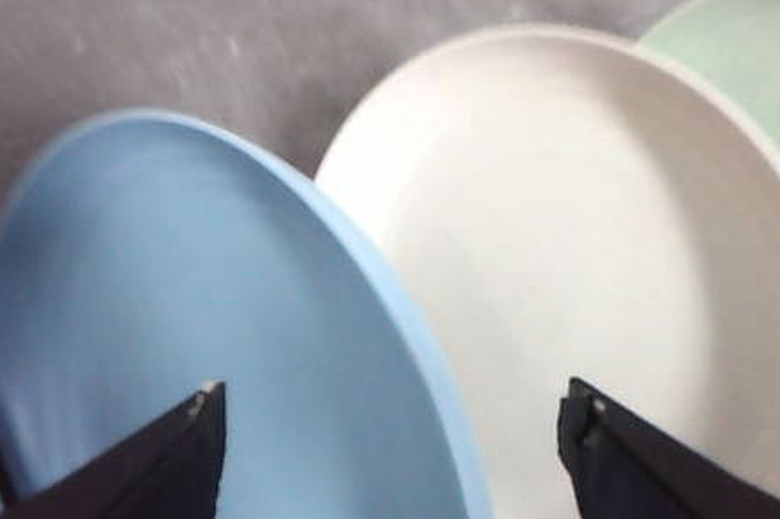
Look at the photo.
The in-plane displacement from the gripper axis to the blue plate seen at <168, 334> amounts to 7 centimetres to the left and 4 centimetres down.
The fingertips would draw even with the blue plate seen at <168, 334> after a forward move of 10 centimetres.
